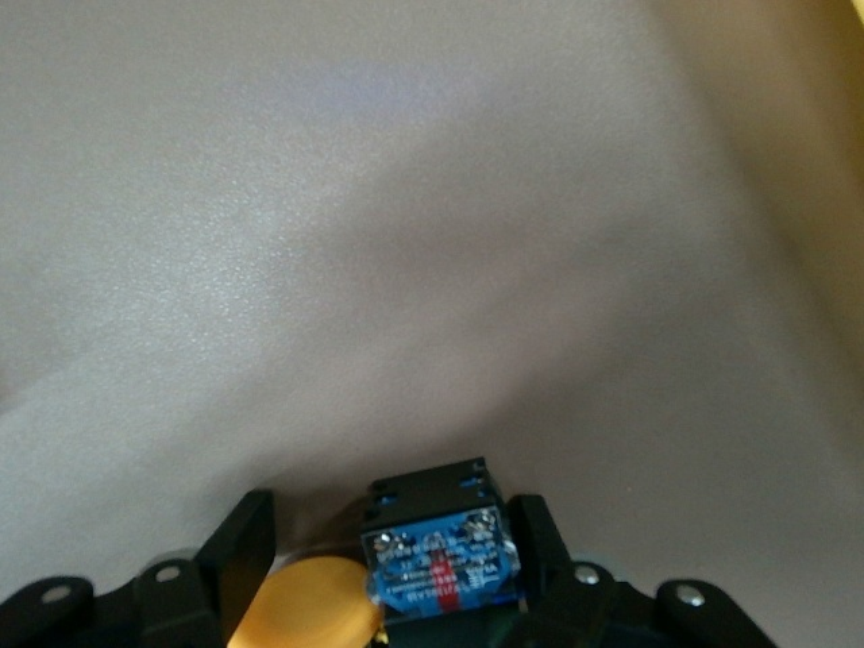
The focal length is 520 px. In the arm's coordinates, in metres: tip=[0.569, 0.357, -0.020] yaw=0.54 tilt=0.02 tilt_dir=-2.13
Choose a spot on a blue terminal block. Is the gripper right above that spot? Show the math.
Blue terminal block: at (439, 554)
Going straight down, the gripper lands at: (400, 516)
Gap right in the picture ≈ 0.012 m
Gap up in the picture ≈ 0.010 m, after correcting for the viewing angle (in raw pixels, the point is below the landing spot)
Picture right, in the arm's axes = (cos(yaw), sin(yaw)) = (cos(0.54), sin(0.54)) = (0.858, 0.514)
Picture up, in the arm's axes = (-sin(yaw), cos(yaw)) = (-0.514, 0.858)
Move = gap right * picture right + gap up * picture up = 0.012 * (0.858, 0.514) + 0.010 * (-0.514, 0.858) = (0.005, 0.015) m
Goal = tip + move = (0.569, 0.357) + (0.005, 0.015) = (0.574, 0.372) m
Distance to move = sqrt(0.005^2 + 0.015^2) = 0.016 m
Lined up (within 0.02 m)? 0.016 < 0.02, so yes
